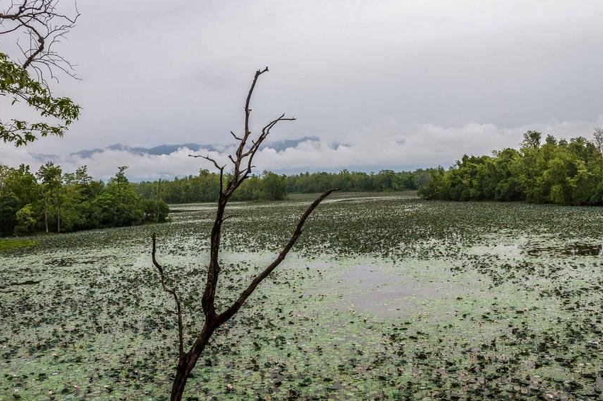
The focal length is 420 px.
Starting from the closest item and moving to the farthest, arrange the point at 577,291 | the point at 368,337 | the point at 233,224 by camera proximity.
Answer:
the point at 368,337, the point at 577,291, the point at 233,224

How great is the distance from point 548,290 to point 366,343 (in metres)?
8.60

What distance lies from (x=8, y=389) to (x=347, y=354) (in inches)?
309

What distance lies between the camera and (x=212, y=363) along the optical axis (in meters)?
10.7

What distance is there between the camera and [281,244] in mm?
32471

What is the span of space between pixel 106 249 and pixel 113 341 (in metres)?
25.9

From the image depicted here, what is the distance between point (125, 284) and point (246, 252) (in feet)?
33.5

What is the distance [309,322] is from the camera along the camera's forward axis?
13657mm

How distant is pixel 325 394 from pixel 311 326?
14.9ft

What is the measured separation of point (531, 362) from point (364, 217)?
138 feet

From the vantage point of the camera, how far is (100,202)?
64020 millimetres

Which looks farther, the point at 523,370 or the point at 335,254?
the point at 335,254

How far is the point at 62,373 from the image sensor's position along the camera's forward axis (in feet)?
34.4

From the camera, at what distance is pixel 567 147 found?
7233 centimetres

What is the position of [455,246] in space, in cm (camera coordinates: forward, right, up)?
(2733, 990, -300)

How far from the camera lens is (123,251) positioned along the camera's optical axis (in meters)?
34.2

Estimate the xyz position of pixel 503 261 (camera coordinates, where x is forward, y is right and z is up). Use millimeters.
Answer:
(21951, 10456, -3147)

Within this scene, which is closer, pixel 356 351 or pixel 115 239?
pixel 356 351

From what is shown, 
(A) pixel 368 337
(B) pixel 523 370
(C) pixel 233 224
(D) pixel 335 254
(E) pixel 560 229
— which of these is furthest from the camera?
(C) pixel 233 224

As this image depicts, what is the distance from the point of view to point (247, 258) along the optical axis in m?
27.5

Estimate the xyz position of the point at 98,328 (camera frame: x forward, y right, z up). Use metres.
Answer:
(13.85, -6.57, -4.16)

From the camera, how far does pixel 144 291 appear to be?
19466mm
